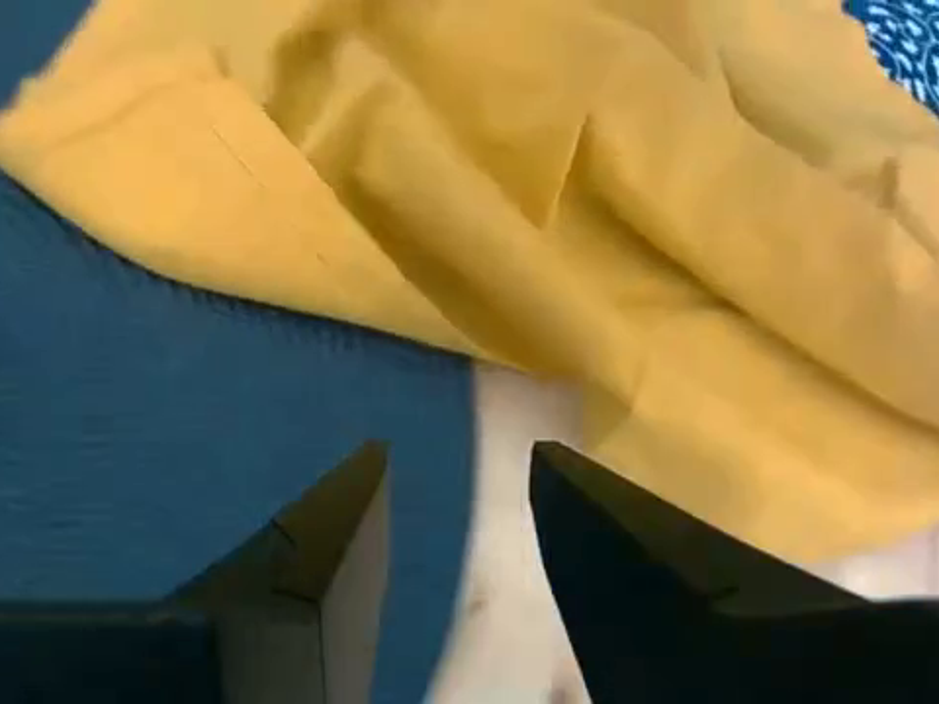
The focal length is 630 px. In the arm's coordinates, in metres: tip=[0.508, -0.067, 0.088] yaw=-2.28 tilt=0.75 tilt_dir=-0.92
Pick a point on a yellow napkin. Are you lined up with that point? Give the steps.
Yellow napkin: at (626, 194)
Spot straight below the gripper: (379, 518)
Offset right in the picture ≈ 0.080 m
Offset up in the picture ≈ 0.108 m
Picture right, in the arm's axes = (cos(yaw), sin(yaw)) = (cos(-2.28), sin(-2.28)) = (-0.651, -0.759)
Picture up, in the arm's axes = (-sin(yaw), cos(yaw)) = (0.759, -0.651)
Move = offset right · picture right + offset up · picture up = 0.080 · (-0.651, -0.759) + 0.108 · (0.759, -0.651) = (0.030, -0.131) m
New position = tip + move = (0.508, -0.067) + (0.030, -0.131) = (0.538, -0.198) m
Length of the move = √(0.030² + (-0.131)²) = 0.134 m
Lined up (within 0.02 m)? 0.134 ≥ 0.02, so no
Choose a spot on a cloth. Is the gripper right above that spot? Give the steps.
Cloth: at (53, 419)
Spot straight below the gripper: (379, 518)
Offset right in the picture ≈ -0.094 m
Offset up in the picture ≈ 0.025 m
Picture right, in the arm's axes = (cos(yaw), sin(yaw)) = (cos(-2.28), sin(-2.28)) = (-0.651, -0.759)
Picture up, in the arm's axes = (-sin(yaw), cos(yaw)) = (0.759, -0.651)
Move = offset right · picture right + offset up · picture up = -0.094 · (-0.651, -0.759) + 0.025 · (0.759, -0.651) = (0.080, 0.055) m
New position = tip + move = (0.508, -0.067) + (0.080, 0.055) = (0.588, -0.012) m
Length of the move = √(0.080² + 0.055²) = 0.097 m
Lined up (within 0.02 m)? 0.097 ≥ 0.02, so no
